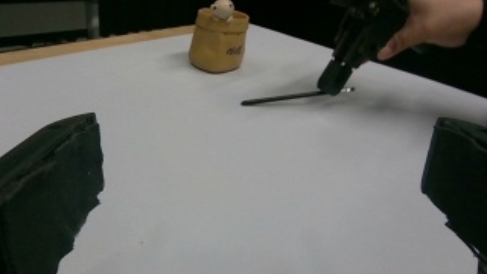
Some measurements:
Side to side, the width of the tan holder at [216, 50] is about 2.9 inches.
